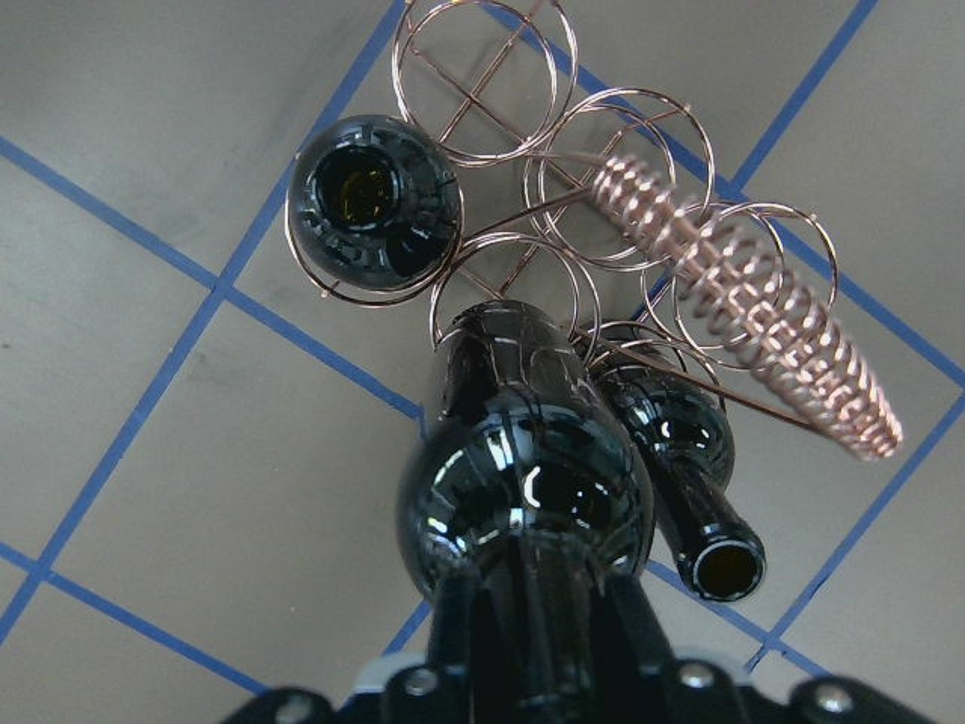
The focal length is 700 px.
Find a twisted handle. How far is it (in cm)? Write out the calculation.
Position in the image: (753, 302)
Edges: (717, 335), (791, 268)
Size in the image = sqrt((791 - 717)**2 + (335 - 268)**2) = 100 px
Physical size ~ 2.0 cm
Depth = focal length * physical size / size in the image = 700 * 2.0 / 100 = 14.0 cm
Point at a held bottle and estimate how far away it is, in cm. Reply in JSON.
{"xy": [520, 483], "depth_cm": 16.9}
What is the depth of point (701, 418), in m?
0.314
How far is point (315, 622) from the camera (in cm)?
50.5
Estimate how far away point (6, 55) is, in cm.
41.1
